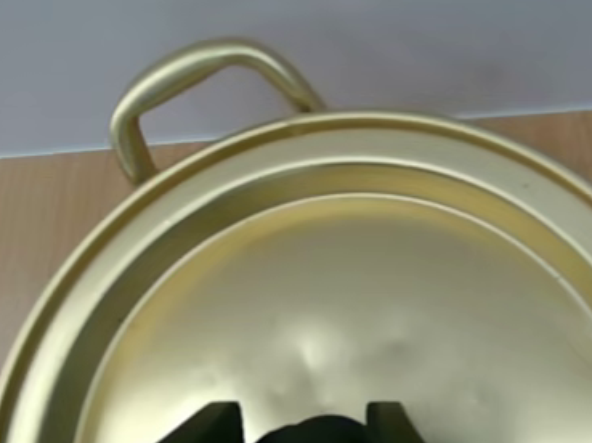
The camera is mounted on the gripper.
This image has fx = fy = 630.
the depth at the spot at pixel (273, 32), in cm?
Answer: 19.3 cm.
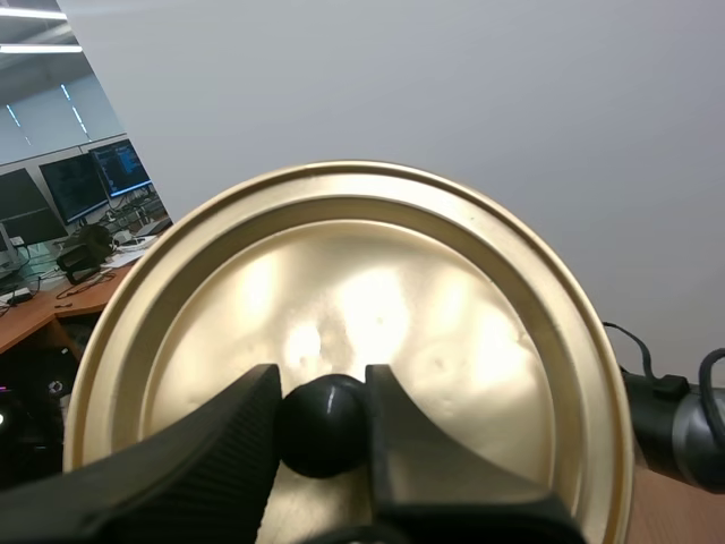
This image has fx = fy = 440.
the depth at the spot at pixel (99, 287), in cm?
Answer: 205.6 cm.
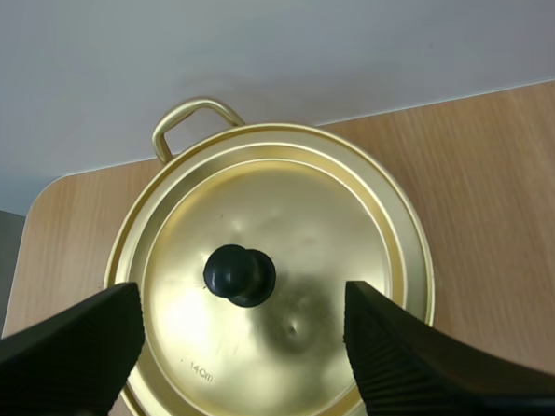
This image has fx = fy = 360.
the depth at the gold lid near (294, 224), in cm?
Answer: 18.5 cm.
